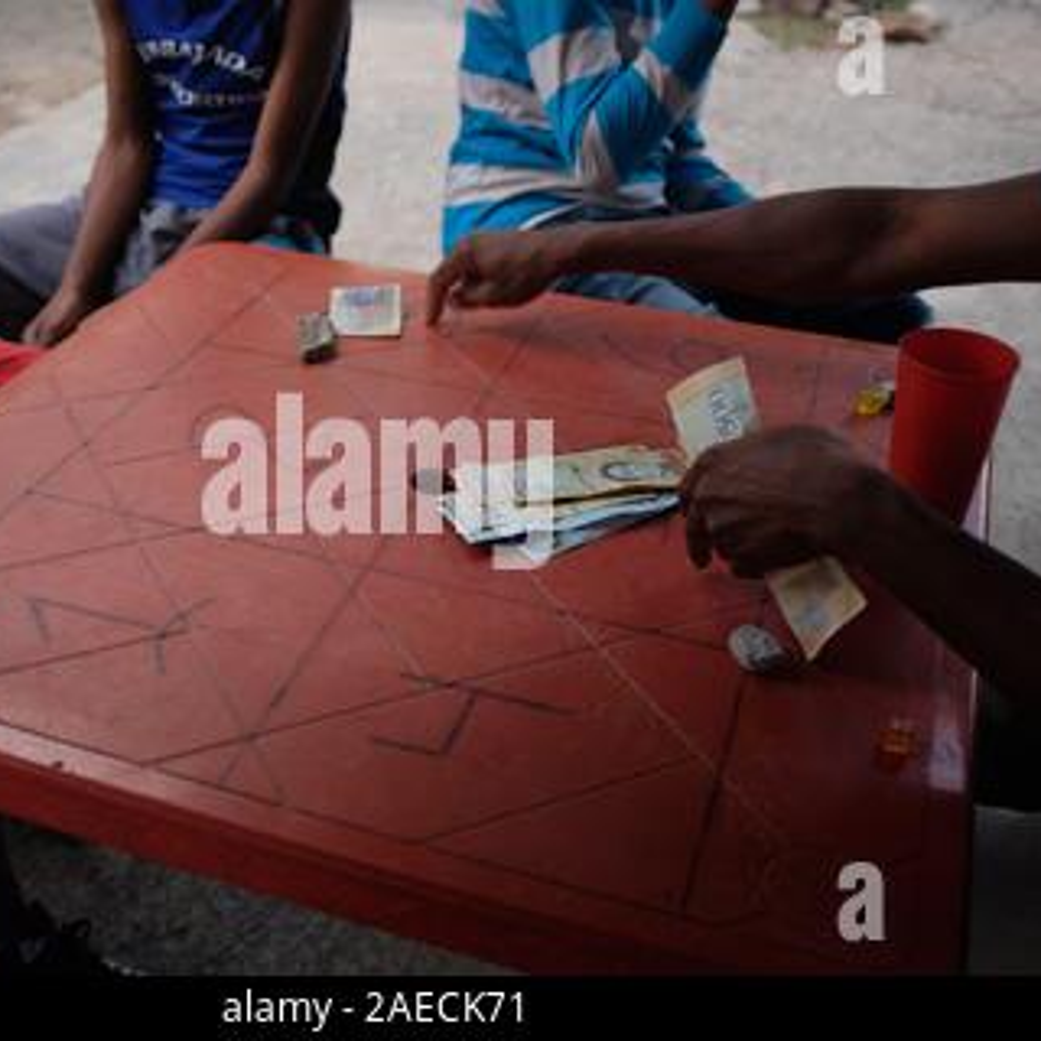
Q1. hey which is further back, the surface at (x=284, y=271) or the red plastic table
A1. surface at (x=284, y=271)

Q2. hey which is further back, the surface at (x=479, y=697) or the dark shorts at (x=47, y=248)
A2. dark shorts at (x=47, y=248)

Q3. hey which is further back, the surface at (x=43, y=873) or the red plastic cup
A3. surface at (x=43, y=873)

Q4. What distance is the surface at (x=622, y=896) from the camera at? (Unit: centimetres) Digits only.
A4. 87.3

Q5. How far do you reckon the surface at (x=479, y=697) is from the red plastic cup at (x=948, y=411)? (Unit: centimetres) Digits only.
A5. 30.7

